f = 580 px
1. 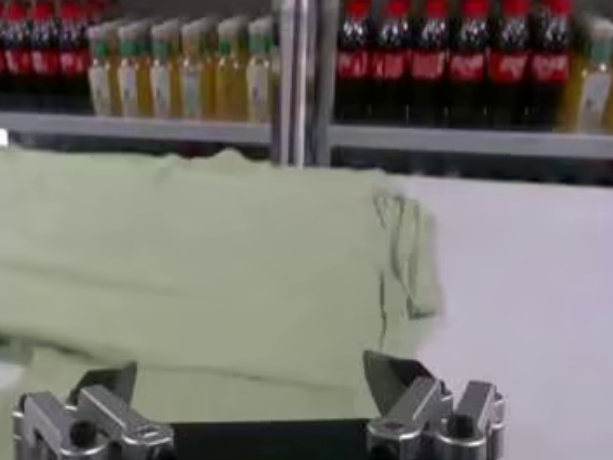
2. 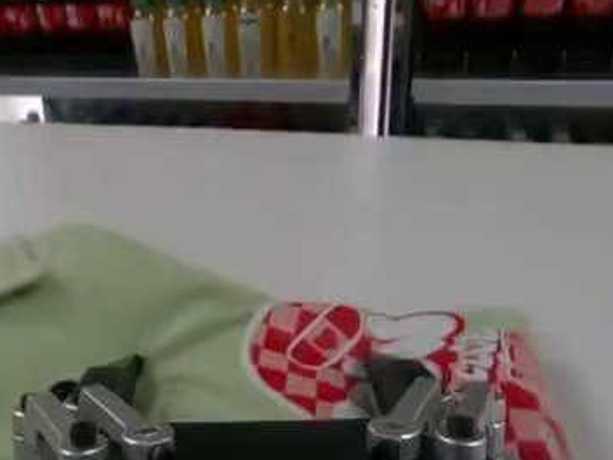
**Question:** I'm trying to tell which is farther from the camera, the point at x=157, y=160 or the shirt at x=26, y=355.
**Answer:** point at x=157, y=160

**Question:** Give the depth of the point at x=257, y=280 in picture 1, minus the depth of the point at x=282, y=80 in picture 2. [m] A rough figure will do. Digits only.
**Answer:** -0.66

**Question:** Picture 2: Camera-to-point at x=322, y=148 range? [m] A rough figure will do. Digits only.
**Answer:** 0.50

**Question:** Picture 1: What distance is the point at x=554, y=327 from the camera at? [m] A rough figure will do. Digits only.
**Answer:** 0.35

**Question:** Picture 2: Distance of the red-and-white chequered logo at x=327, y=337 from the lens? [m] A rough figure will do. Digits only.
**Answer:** 0.26

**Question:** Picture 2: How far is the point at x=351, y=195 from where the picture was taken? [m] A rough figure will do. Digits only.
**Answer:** 0.42

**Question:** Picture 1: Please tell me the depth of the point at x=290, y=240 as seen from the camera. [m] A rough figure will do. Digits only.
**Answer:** 0.42

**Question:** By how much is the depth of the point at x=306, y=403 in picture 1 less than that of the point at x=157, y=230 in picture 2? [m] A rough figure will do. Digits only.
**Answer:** 0.10

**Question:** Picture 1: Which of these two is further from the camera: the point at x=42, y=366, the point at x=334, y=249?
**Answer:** point at x=334, y=249

